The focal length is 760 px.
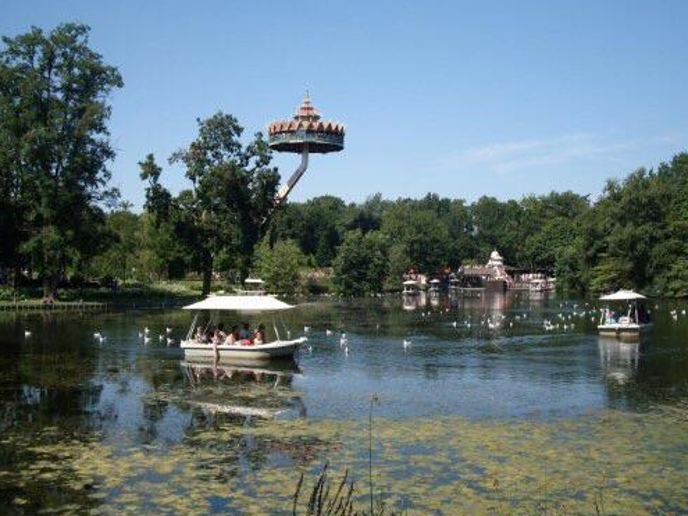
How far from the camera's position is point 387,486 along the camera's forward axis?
15.0 metres

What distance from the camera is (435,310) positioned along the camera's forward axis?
7045 centimetres

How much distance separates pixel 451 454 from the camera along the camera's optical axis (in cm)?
1747

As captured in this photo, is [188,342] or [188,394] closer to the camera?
[188,394]

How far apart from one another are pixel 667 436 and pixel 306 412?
9847 mm

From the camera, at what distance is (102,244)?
6695 cm

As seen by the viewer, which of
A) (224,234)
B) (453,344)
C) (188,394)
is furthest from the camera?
(224,234)

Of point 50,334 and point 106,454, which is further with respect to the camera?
point 50,334

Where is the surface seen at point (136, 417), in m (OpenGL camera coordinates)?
(-5.76, -4.45, -21.46)

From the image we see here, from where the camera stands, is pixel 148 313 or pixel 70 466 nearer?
pixel 70 466

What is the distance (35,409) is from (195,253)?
5578 cm

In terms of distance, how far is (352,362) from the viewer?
3386cm

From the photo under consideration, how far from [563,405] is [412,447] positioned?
752 centimetres

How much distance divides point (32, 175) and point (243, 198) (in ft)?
77.4

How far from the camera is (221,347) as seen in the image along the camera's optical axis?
105ft

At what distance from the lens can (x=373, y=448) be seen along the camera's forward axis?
17736 mm

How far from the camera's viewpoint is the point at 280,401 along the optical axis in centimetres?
2417

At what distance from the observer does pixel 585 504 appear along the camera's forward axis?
14019 millimetres

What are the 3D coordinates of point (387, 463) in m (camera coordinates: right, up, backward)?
(0.95, -4.51, -16.78)

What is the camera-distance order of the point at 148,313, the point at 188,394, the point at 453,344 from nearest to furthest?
the point at 188,394 → the point at 453,344 → the point at 148,313

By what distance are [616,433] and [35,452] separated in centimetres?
1422

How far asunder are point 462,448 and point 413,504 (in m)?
4.36

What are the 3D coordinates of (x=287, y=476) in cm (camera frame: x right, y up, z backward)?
(-116, -445, -1568)
